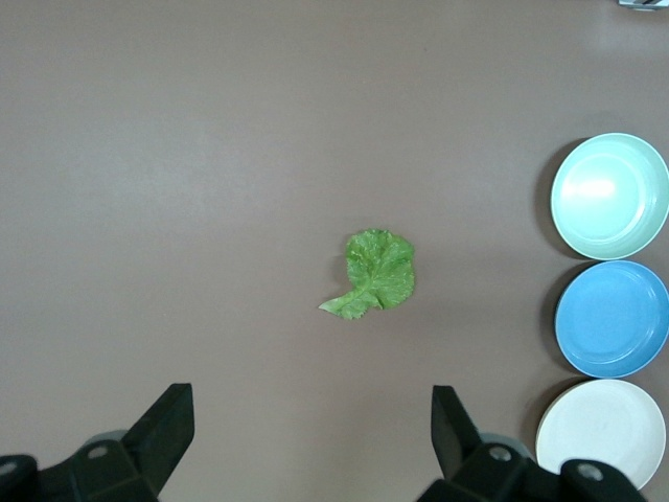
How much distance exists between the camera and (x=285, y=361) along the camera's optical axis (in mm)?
654

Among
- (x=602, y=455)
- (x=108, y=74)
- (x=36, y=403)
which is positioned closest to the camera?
(x=108, y=74)

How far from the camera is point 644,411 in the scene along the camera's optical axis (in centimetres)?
68.1

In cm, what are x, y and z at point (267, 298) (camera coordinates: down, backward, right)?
(6.8, -64.1, -11.2)

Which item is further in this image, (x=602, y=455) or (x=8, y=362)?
(x=602, y=455)

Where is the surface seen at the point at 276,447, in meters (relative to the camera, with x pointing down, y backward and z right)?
(0.317, -0.667, -0.102)

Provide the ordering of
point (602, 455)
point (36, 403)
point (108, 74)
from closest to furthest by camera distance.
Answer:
point (108, 74)
point (36, 403)
point (602, 455)

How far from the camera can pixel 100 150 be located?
1.975 feet

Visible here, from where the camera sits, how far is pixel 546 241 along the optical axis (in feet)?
2.165

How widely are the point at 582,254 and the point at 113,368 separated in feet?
2.514

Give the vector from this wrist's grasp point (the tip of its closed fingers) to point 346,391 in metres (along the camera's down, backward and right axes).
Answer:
(0.161, -0.501, 0.025)

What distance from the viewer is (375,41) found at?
0.611 meters

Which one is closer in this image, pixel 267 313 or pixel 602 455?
pixel 267 313

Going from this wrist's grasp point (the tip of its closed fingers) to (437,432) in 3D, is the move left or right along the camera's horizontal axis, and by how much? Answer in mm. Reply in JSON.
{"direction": "right", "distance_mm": 45}

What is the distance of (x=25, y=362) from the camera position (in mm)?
627

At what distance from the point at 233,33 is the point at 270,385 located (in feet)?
1.786

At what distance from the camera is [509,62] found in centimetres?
62.7

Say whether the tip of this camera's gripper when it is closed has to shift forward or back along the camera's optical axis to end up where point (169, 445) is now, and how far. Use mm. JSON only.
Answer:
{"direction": "back", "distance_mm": 33}

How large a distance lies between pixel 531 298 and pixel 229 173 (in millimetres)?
527

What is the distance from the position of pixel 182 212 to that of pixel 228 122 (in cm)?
15.3

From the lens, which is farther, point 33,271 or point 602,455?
point 602,455

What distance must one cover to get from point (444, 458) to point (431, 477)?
2.143 feet

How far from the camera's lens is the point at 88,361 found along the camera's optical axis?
2.077 feet

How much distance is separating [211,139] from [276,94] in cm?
11.9

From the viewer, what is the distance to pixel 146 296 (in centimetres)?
62.9

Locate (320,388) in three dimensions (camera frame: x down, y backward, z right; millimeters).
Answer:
(217, -662, -29)

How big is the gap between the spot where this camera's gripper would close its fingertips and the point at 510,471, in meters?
0.085
